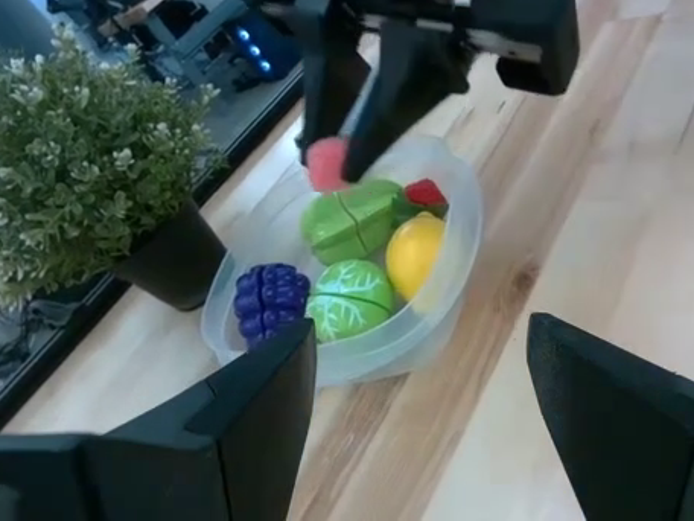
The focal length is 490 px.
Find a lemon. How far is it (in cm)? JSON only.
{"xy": [414, 244], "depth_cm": 27.2}
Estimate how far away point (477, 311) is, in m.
0.281
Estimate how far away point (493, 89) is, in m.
0.426
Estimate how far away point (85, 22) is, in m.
3.342
